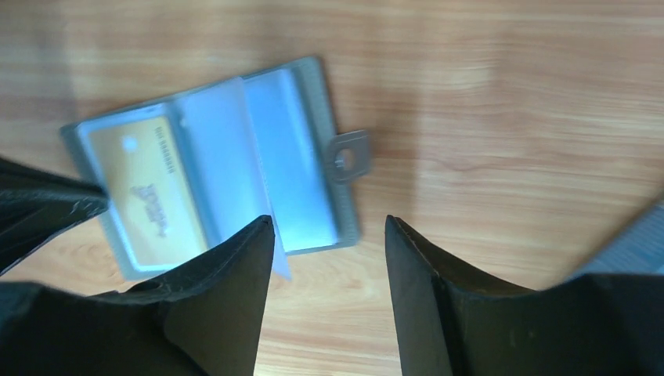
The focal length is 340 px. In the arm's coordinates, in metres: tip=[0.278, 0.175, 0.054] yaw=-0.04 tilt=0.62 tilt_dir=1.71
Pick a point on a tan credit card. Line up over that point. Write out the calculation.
Tan credit card: pixel (135, 149)
Where the gripper would land: (328, 198)
Offset right in the image ≈ -0.106 m
Offset up in the image ≈ 0.030 m
Image right, in the arm's axes = (cos(yaw), sin(yaw)) = (cos(-0.04), sin(-0.04)) = (0.999, -0.040)
Image up, in the arm's axes = (-sin(yaw), cos(yaw)) = (0.040, 0.999)
Move = offset right × image right + offset up × image up = -0.106 × (0.999, -0.040) + 0.030 × (0.040, 0.999) = (-0.105, 0.034) m
New position = tip + move = (0.278, 0.175) + (-0.105, 0.034) = (0.173, 0.209) m
Distance to move = √((-0.105)² + 0.034²) = 0.110 m
Already lined up (within 0.02 m)? 0.110 ≥ 0.02, so no
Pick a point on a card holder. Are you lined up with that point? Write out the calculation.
Card holder: pixel (225, 153)
Where the gripper would land: (328, 198)
Offset right in the image ≈ -0.057 m
Offset up in the image ≈ 0.027 m
Image right, in the arm's axes = (cos(yaw), sin(yaw)) = (cos(-0.04), sin(-0.04)) = (0.999, -0.040)
Image up, in the arm's axes = (-sin(yaw), cos(yaw)) = (0.040, 0.999)
Move = offset right × image right + offset up × image up = -0.057 × (0.999, -0.040) + 0.027 × (0.040, 0.999) = (-0.056, 0.029) m
New position = tip + move = (0.278, 0.175) + (-0.056, 0.029) = (0.222, 0.204) m
Distance to move = √((-0.056)² + 0.029²) = 0.063 m
Lined up (within 0.02 m)? 0.063 ≥ 0.02, so no
